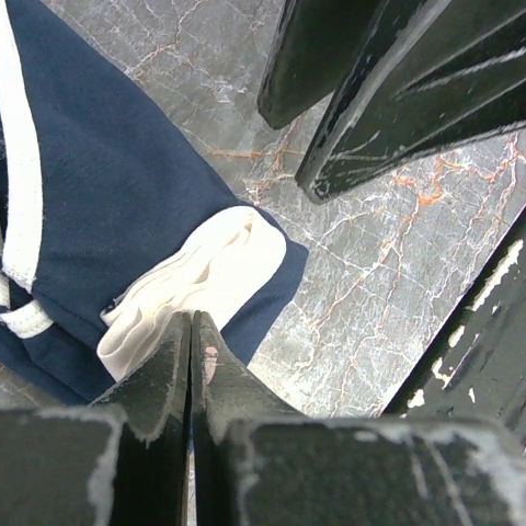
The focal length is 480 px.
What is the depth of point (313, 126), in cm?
18.9
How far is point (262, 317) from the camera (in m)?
0.162
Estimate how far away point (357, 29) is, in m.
0.138
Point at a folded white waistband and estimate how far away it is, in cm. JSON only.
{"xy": [197, 274], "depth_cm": 14.8}
